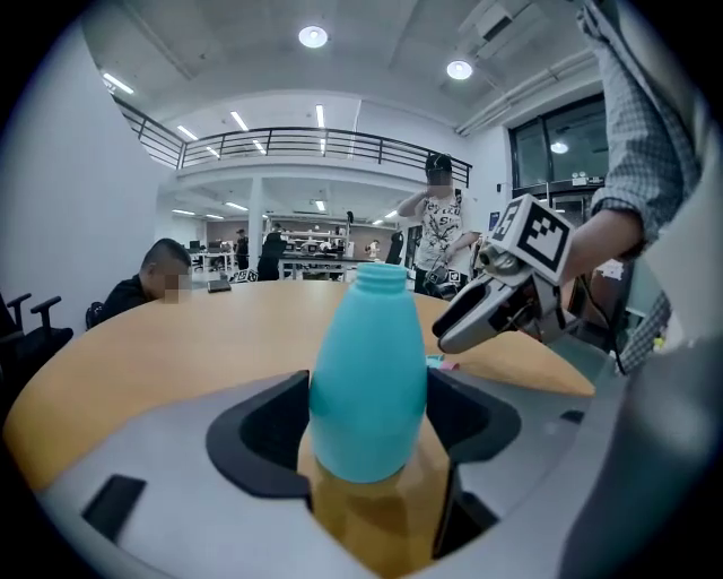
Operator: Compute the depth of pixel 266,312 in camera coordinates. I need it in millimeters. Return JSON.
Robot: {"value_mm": 367}
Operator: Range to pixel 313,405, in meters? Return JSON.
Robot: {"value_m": 0.074}
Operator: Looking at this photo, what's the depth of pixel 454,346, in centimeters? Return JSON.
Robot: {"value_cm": 17.3}
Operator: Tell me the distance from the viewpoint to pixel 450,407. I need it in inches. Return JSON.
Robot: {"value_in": 2.3}
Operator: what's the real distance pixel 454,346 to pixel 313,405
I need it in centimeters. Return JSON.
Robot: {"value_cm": 16.1}
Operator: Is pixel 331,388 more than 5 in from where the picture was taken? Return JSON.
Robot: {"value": false}
